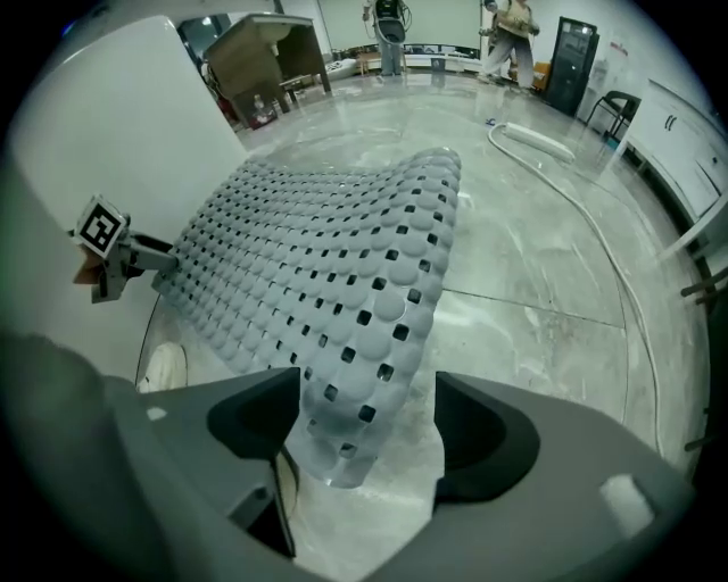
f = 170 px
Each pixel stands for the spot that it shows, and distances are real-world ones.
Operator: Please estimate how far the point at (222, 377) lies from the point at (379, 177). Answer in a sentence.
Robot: They're about 33.9 centimeters apart.
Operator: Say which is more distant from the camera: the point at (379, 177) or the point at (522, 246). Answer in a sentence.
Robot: The more distant is the point at (379, 177).
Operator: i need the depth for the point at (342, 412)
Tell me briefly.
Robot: Maybe 9.3 centimeters.
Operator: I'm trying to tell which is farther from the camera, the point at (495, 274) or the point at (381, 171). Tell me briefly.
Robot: Looks like the point at (381, 171).
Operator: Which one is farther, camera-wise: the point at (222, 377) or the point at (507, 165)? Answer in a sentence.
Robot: The point at (507, 165) is the farther one.
